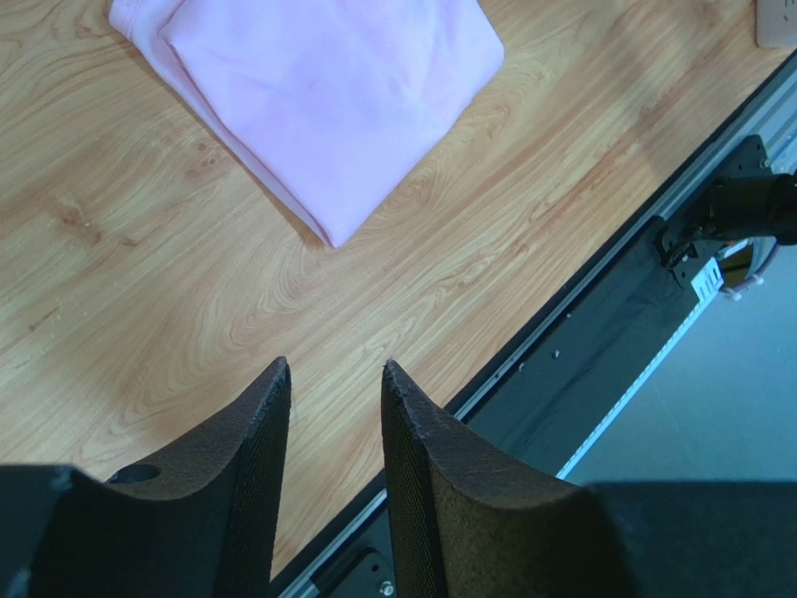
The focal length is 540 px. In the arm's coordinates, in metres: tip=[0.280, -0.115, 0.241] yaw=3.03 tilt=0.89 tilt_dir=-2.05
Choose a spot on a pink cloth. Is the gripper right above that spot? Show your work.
Pink cloth: pixel (331, 84)
Where the gripper would land: (196, 311)
Error right in the picture ~ 0.086 m
Error up in the picture ~ 0.154 m
Picture right, in the arm's axes = (cos(yaw), sin(yaw)) = (cos(3.03), sin(3.03)) = (-0.994, 0.111)
Picture up, in the arm's axes = (-sin(yaw), cos(yaw)) = (-0.111, -0.994)
Move = error right * picture right + error up * picture up = 0.086 * (-0.994, 0.111) + 0.154 * (-0.111, -0.994) = (-0.103, -0.144) m
Goal = tip + move = (0.280, -0.115) + (-0.103, -0.144) = (0.177, -0.259) m
Distance to move = sqrt((-0.103)**2 + (-0.144)**2) = 0.177 m
Lined up (within 0.02 m)? 0.177 >= 0.02, so no
